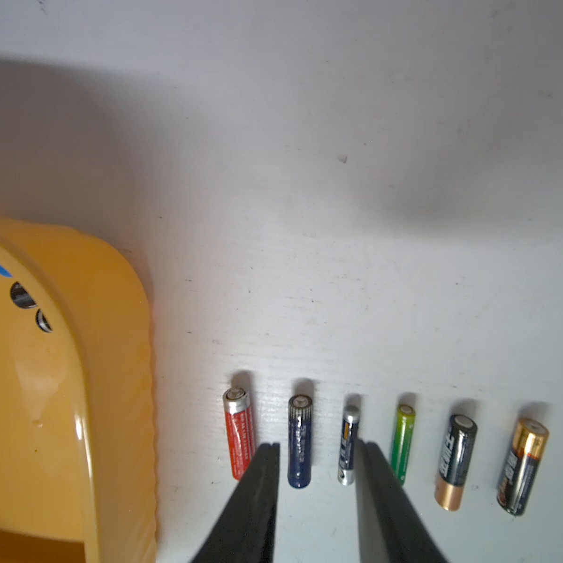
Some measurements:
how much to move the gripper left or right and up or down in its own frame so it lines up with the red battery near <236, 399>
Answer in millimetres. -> 41 mm left, then 39 mm down
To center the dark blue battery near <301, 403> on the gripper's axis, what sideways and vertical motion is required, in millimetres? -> 6 mm left, then 42 mm down
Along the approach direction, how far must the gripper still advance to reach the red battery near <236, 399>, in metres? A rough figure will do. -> around 0.06 m
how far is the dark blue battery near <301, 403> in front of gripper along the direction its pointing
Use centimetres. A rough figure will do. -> around 6 cm
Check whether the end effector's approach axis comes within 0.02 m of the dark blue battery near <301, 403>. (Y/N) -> N
